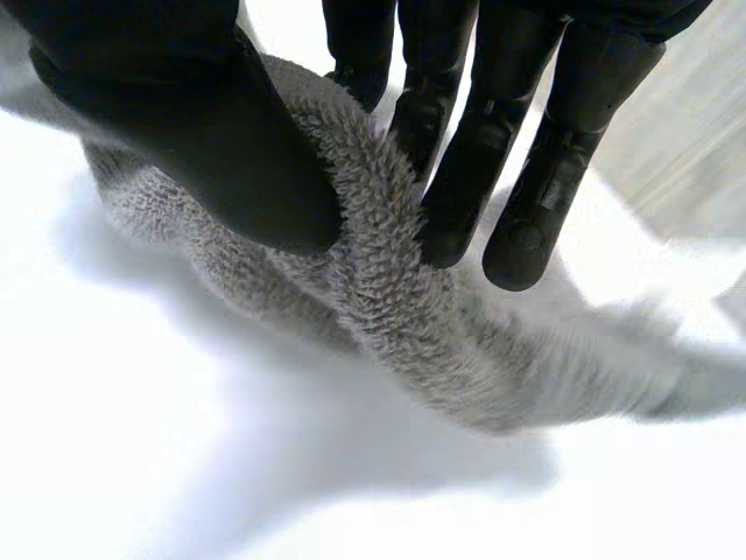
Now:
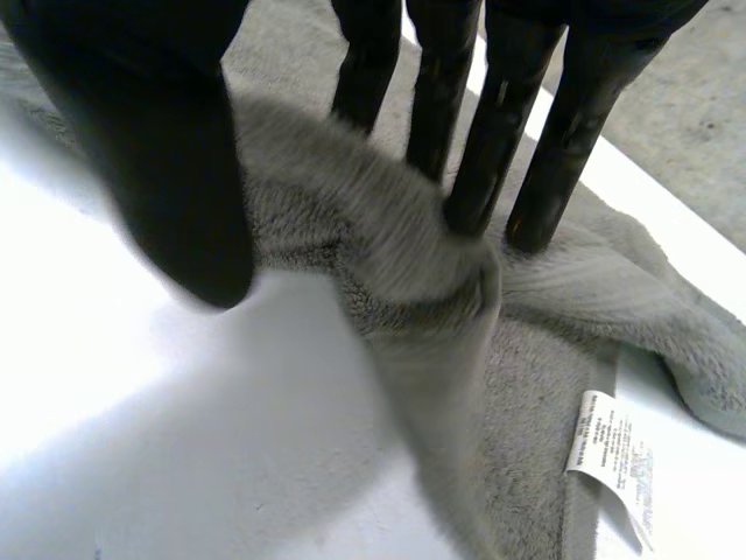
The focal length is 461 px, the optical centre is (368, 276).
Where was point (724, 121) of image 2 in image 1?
out of view
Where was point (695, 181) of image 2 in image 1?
out of view
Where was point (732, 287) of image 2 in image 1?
out of view
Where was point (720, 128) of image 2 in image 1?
out of view
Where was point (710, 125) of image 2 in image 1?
out of view
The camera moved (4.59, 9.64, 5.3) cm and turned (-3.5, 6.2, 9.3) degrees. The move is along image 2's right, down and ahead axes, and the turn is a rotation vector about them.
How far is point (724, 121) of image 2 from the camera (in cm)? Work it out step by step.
Match in image 1: out of view, so can't triangulate
Estimated depth: about 50.5 cm
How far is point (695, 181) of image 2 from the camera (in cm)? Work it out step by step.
Match in image 1: out of view, so can't triangulate
Estimated depth: about 53.7 cm
